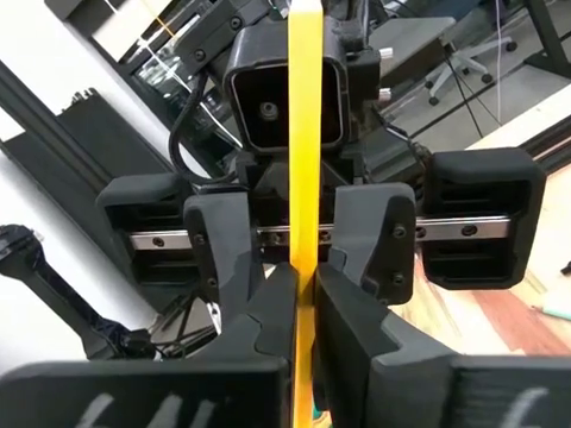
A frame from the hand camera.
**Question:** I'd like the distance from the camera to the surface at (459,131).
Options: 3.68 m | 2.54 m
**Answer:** 2.54 m

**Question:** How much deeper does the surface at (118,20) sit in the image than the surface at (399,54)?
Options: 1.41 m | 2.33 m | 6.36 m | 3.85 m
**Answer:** 2.33 m

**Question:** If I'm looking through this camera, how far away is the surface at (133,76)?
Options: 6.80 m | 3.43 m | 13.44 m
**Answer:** 3.43 m

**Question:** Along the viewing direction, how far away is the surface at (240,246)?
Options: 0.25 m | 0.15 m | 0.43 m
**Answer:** 0.15 m

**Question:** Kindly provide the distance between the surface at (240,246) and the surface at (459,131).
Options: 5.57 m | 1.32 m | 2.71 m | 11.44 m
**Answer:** 2.71 m

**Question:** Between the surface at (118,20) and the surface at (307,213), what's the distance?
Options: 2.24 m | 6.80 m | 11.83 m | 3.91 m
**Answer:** 3.91 m

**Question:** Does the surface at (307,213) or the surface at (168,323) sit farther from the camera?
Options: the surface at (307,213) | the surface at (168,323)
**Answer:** the surface at (168,323)

